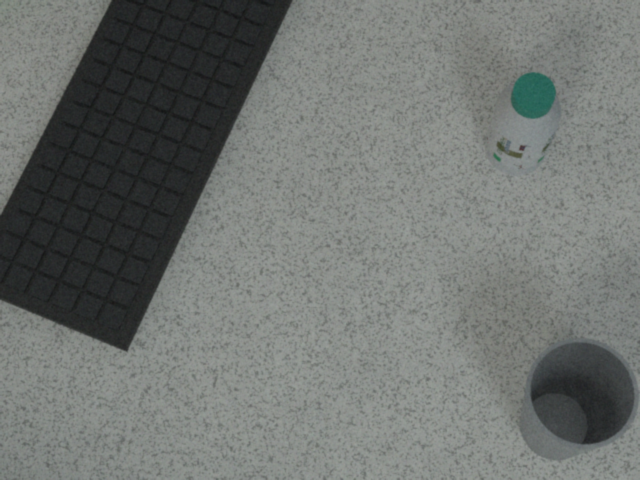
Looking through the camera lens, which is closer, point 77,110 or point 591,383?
point 591,383

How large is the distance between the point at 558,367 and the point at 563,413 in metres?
0.064

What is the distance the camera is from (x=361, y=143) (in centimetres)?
105.5

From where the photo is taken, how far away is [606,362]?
2.964 feet

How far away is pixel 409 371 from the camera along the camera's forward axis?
0.998 metres

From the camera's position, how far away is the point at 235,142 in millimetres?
1056

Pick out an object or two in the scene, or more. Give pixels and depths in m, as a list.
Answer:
- bottle [523, 124]: 0.970 m
- keyboard [129, 159]: 1.034 m

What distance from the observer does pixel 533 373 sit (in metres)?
0.885

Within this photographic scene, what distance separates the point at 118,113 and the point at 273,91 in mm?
121

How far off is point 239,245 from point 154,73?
0.151 meters

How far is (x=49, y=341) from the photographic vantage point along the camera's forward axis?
1.007m

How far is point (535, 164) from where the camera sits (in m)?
1.033

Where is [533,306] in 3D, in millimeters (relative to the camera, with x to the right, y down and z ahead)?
(158, 49, 1013)

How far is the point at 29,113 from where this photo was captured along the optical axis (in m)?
1.064

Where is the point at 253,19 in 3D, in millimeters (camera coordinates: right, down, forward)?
(-52, -172, 1070)

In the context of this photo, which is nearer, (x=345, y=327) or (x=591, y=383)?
(x=591, y=383)

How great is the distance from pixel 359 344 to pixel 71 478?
0.228m
